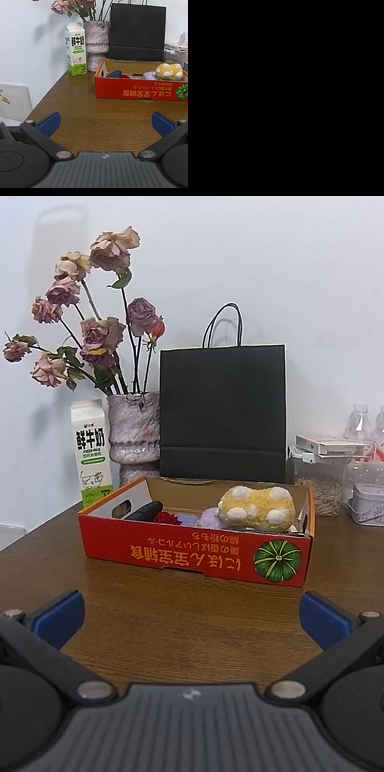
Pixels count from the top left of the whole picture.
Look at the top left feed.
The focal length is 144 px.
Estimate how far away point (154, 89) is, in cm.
42.0
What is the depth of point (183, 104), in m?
0.407
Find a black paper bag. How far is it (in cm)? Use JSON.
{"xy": [137, 31], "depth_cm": 61.1}
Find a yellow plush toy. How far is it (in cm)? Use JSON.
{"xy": [169, 71], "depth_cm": 43.7}
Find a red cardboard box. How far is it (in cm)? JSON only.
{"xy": [143, 91], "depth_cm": 42.6}
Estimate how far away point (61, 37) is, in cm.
74.9
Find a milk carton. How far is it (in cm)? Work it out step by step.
Location: (76, 49)
Opposite edges: (74, 22), (77, 75)
Apparent size = sqrt((77 - 74)**2 + (75 - 22)**2) = 53 px
Real size ~ 23.6 cm
Distance = focal length * real size / apparent size = 144 * 23.6 / 53 = 64.1 cm
